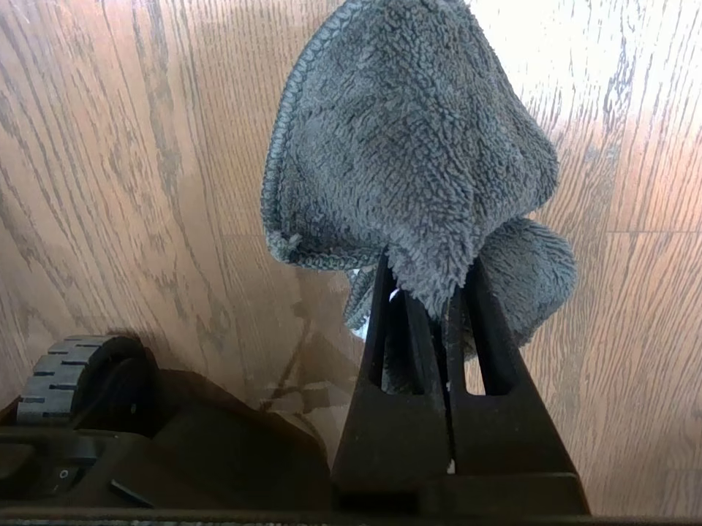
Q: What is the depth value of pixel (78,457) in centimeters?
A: 37.2 cm
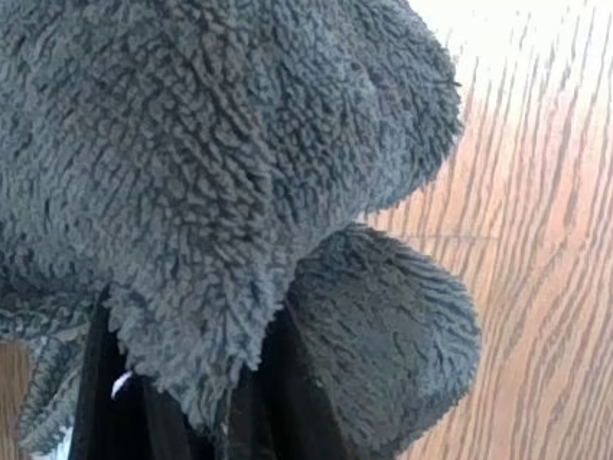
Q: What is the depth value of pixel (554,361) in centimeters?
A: 51.5 cm
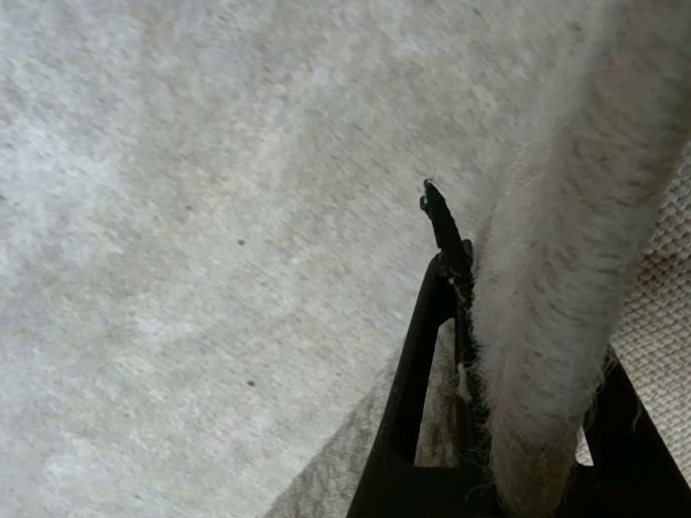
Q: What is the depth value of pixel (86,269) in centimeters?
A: 32.0 cm
